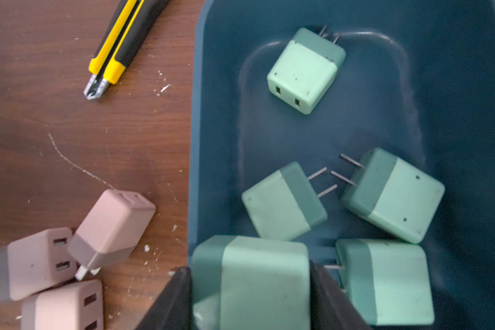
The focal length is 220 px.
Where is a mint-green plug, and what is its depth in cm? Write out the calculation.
Location: (262, 293)
Opposite edges: (191, 292), (310, 292)
Apparent size = 310 - 191 = 119 px
Physical size ≈ 4.6 cm
Distance = focal length × physical size / apparent size = 220 × 4.6 / 119 = 8.5 cm
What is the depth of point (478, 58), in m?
0.125
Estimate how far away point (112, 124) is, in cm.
22.0
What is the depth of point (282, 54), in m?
0.168
